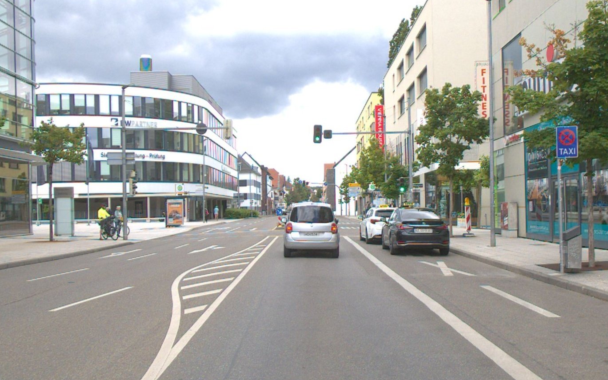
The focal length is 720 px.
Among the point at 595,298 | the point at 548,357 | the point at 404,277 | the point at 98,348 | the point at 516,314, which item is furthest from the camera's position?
the point at 404,277

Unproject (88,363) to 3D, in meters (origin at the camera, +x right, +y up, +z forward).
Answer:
(-2.01, -1.55, 6.77)

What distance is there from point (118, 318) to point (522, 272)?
9.86 m

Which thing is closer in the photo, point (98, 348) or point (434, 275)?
point (98, 348)

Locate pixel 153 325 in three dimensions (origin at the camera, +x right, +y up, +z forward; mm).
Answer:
(-1857, -1589, 8884)

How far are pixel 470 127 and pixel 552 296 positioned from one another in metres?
18.7

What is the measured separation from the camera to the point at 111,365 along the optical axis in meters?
6.70

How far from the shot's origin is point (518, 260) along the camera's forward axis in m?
18.0

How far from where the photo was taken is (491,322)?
364 inches

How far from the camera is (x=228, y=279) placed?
560 inches

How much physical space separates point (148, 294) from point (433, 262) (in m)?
9.48

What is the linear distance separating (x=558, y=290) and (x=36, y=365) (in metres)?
9.31

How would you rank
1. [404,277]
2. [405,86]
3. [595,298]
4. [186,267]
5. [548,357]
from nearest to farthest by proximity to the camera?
[548,357]
[595,298]
[404,277]
[186,267]
[405,86]

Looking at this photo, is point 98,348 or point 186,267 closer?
point 98,348

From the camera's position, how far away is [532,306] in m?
10.7

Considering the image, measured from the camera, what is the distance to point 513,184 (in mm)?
30110

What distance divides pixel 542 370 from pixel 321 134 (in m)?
36.9

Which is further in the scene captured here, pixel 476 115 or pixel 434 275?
pixel 476 115

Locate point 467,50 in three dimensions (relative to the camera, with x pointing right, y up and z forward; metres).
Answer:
(11.21, 9.15, 49.04)

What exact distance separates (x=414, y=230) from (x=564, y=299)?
1037 cm

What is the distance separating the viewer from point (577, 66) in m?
15.2

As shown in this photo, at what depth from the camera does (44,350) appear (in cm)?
762

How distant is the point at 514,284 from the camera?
545 inches
